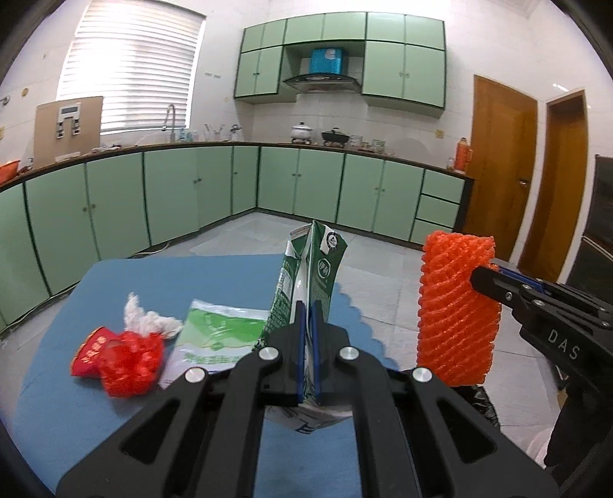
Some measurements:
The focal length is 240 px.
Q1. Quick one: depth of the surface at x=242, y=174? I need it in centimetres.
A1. 222.9 cm

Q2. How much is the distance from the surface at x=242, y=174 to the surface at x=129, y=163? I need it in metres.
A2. 1.241 m

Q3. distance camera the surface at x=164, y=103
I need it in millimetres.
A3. 1582 mm

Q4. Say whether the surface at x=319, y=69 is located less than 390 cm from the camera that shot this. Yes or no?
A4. yes

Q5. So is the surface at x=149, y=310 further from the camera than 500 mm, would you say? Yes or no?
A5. no

